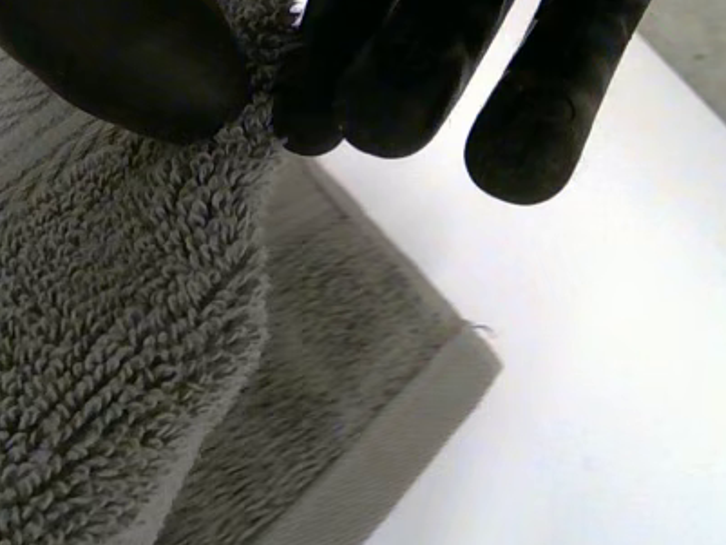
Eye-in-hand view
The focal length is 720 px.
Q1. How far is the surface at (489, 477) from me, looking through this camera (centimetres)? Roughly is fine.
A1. The depth is 22 cm.

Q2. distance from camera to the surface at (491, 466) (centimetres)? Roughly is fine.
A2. Estimated at 22 cm.

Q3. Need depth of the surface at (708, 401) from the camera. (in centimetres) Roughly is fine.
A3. Roughly 31 cm from the viewpoint.

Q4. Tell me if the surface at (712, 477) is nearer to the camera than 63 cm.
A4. yes

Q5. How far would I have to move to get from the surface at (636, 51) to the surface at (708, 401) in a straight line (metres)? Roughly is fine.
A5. Just about 0.30 m.

